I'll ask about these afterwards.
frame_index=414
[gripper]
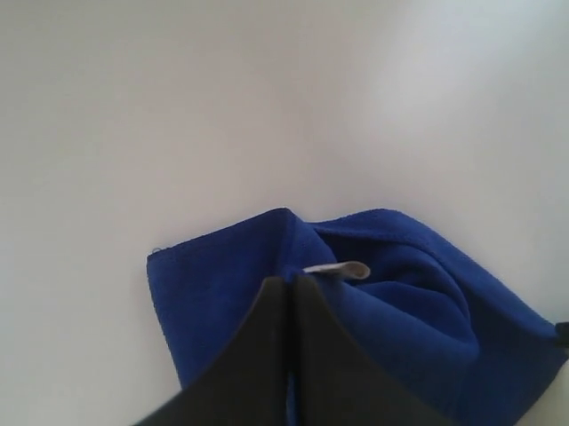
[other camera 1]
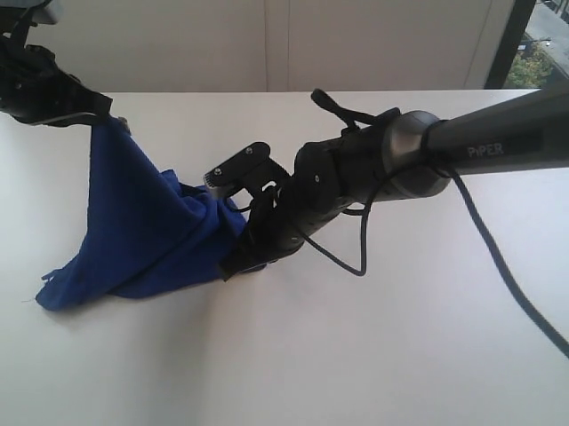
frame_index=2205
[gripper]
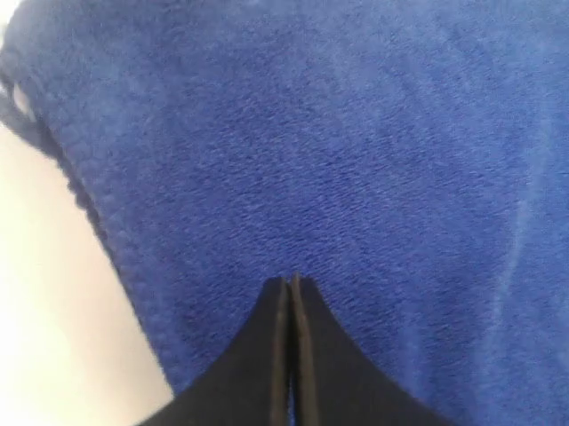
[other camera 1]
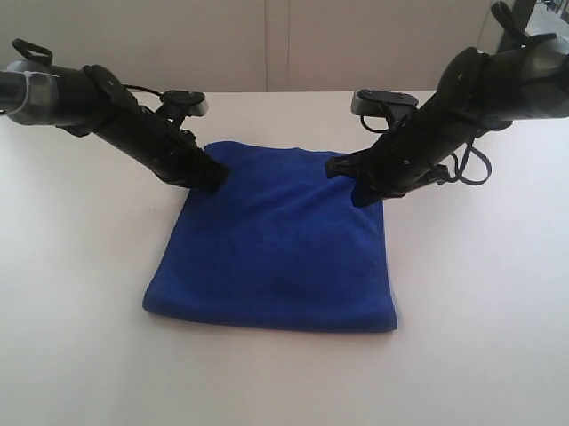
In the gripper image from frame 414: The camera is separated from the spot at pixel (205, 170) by 13in.
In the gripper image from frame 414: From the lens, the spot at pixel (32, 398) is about 11in away.
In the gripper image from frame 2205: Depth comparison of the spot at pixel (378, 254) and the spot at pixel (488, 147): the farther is the spot at pixel (488, 147).
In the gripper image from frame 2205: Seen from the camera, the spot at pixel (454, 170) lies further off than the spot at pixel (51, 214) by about 1in.
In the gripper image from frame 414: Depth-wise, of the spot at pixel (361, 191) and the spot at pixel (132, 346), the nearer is the spot at pixel (132, 346).
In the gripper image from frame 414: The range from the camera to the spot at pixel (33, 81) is 14in.
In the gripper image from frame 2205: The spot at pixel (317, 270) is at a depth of 5in.
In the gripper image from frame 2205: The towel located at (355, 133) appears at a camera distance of 6in.
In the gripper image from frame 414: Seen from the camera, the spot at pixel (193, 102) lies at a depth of 14in.
